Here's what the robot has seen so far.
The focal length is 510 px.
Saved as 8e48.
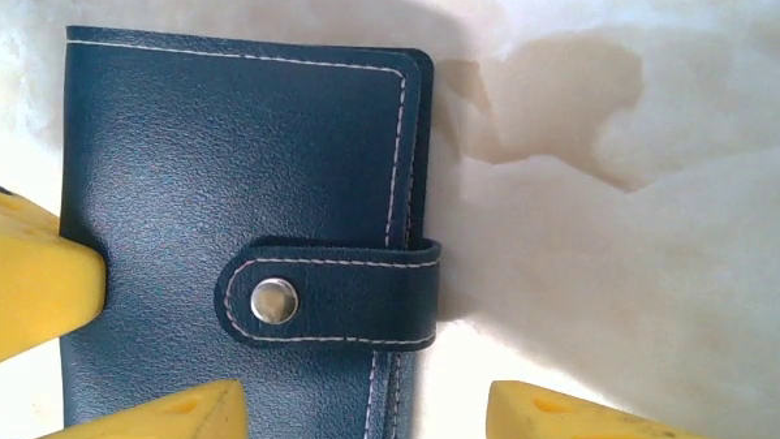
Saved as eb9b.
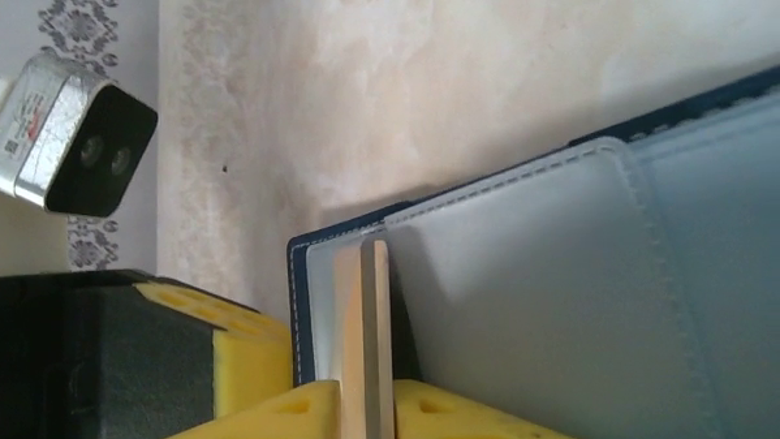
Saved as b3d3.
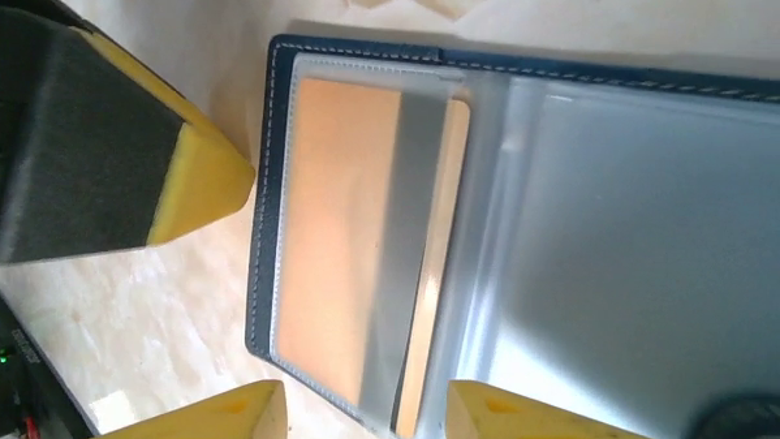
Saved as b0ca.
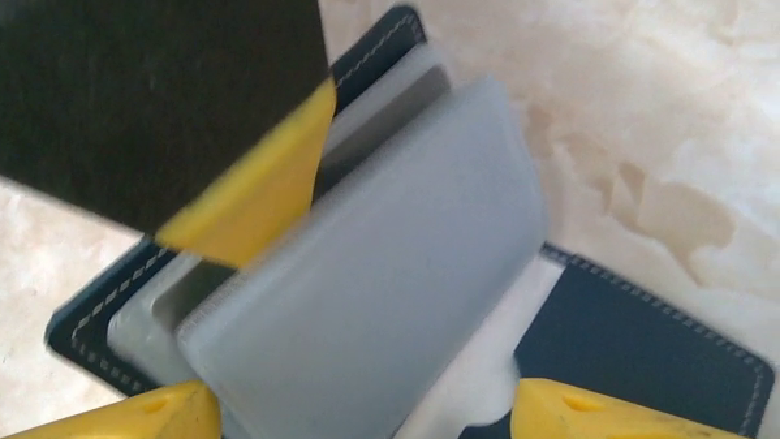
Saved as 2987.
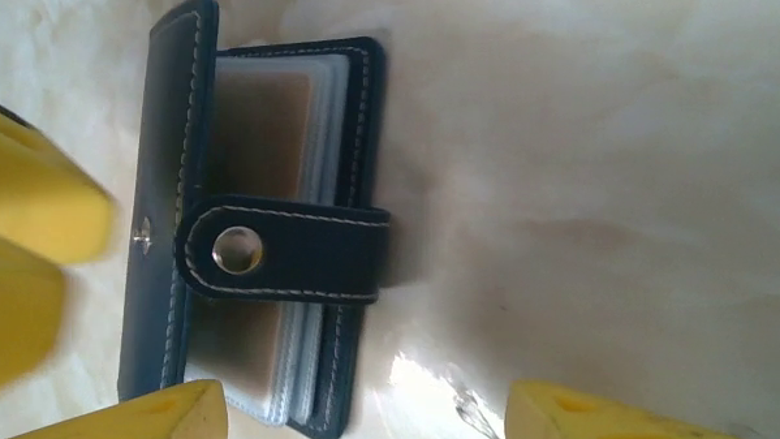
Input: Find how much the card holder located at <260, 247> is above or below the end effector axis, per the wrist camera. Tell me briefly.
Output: Go 19 mm up.
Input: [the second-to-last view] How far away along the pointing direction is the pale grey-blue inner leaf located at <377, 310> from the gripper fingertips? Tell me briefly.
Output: Around 19 mm to go.
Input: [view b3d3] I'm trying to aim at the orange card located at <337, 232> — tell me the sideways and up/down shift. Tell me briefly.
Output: Translate 7 mm to the left and 7 mm up.
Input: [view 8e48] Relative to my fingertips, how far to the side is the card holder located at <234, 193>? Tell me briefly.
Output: Maybe 28 mm to the left.
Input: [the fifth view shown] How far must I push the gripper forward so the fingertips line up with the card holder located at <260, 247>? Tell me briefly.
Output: The card holder located at <260, 247> is 24 mm ahead.
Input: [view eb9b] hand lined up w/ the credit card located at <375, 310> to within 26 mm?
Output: yes
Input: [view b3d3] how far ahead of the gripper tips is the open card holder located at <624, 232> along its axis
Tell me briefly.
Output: Something like 15 mm.
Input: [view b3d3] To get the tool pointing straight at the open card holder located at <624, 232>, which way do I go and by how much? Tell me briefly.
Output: 48 mm to the right and 28 mm up.
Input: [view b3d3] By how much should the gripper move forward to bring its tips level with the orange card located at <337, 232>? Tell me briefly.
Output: Around 54 mm forward.
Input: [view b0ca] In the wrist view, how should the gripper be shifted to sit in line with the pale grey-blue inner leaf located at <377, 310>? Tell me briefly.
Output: 2 mm to the right and 7 mm up.
